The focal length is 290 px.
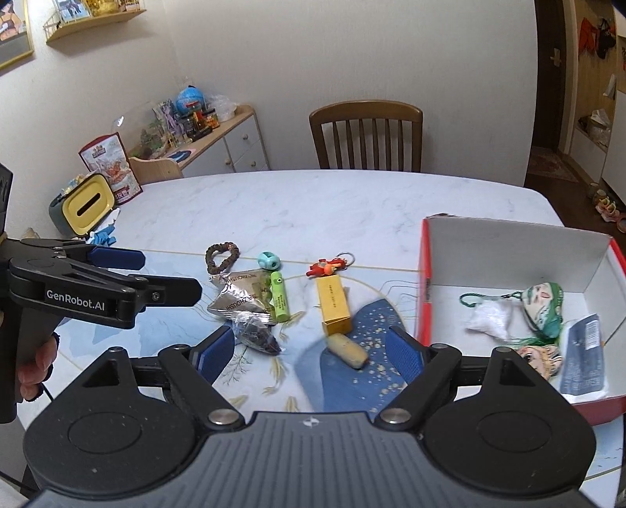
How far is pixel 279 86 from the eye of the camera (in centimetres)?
113.1

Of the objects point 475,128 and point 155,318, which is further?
point 475,128

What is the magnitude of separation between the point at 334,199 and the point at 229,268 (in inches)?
9.60

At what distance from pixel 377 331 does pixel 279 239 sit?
245 mm

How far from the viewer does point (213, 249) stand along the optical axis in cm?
49.5

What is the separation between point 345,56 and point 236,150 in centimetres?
60.5

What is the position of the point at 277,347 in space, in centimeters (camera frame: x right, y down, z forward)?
(-3.9, 10.5, 34.1)

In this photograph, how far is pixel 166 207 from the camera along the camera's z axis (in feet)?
2.275

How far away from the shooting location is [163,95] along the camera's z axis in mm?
1053

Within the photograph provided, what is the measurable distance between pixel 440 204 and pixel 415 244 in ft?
0.416

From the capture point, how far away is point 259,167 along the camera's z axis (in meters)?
1.340

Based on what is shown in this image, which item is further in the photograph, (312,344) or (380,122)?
(380,122)

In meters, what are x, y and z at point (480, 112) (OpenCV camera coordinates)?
(0.721, -0.625, 0.969)

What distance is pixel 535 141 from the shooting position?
6.944 feet

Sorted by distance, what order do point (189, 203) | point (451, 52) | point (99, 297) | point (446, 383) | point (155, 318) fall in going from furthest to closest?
1. point (451, 52)
2. point (189, 203)
3. point (155, 318)
4. point (99, 297)
5. point (446, 383)

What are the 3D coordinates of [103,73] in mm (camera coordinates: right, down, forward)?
(-785, -710, 724)

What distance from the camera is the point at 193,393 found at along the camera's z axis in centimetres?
6.4

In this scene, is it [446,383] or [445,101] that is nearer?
[446,383]

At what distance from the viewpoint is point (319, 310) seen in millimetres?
379

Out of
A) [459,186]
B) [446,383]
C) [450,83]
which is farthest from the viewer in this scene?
[450,83]

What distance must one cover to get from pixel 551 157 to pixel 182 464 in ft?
10.779

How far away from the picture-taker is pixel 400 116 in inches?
38.89

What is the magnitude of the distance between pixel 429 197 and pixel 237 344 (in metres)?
0.428
